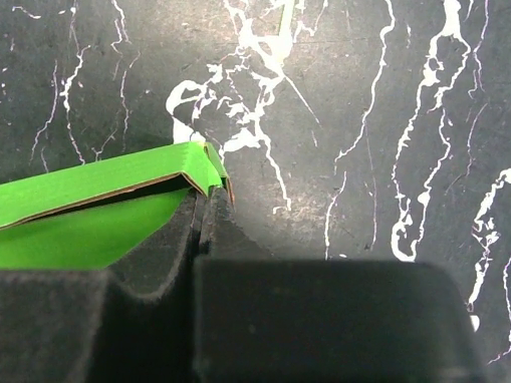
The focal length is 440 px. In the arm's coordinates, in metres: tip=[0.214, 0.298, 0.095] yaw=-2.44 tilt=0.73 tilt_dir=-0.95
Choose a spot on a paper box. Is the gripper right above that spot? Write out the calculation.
Paper box: at (22, 204)
Spot straight below the gripper: (199, 157)
Offset right in the picture ≈ -0.057 m
Offset up in the picture ≈ 0.001 m
Picture right, in the arm's axes = (cos(yaw), sin(yaw)) = (cos(-2.44), sin(-2.44)) = (-0.764, -0.645)
Picture up, in the arm's axes = (-sin(yaw), cos(yaw)) = (0.645, -0.764)
Move = offset right * picture right + offset up * picture up = -0.057 * (-0.764, -0.645) + 0.001 * (0.645, -0.764) = (0.044, 0.036) m
New position = tip + move = (0.214, 0.298) + (0.044, 0.036) = (0.258, 0.334) m
Distance to move = sqrt(0.044^2 + 0.036^2) = 0.057 m
Lined up (within 0.02 m)? 0.057 >= 0.02, so no
